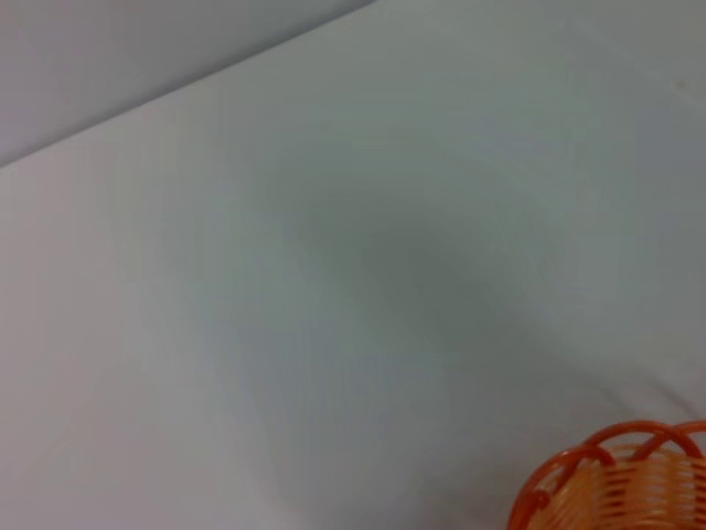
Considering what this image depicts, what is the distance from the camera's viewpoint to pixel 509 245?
316 millimetres

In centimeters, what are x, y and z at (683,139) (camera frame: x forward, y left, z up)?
(36.7, -18.2, 6.9)

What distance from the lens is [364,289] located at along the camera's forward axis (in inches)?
11.81

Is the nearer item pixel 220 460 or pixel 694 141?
pixel 220 460

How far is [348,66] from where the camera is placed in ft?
1.23

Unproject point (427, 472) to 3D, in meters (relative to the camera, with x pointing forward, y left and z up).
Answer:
(0.259, -0.031, -0.078)

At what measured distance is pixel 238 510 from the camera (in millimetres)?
253

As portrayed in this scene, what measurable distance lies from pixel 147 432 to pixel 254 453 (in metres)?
0.04

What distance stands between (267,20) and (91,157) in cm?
11.9

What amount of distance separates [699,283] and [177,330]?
0.24 m

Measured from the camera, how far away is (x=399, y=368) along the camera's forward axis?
0.923 ft

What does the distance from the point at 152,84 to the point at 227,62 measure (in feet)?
0.14

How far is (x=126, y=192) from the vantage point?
13.00 inches

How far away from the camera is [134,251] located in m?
0.31

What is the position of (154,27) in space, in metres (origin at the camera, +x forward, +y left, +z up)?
(0.334, 0.094, 0.119)

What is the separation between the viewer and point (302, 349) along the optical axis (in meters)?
0.28

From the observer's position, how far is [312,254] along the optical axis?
309 millimetres

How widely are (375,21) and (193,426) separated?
0.846 feet

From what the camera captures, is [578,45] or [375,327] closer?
[375,327]

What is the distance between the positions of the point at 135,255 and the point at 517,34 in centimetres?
25.7
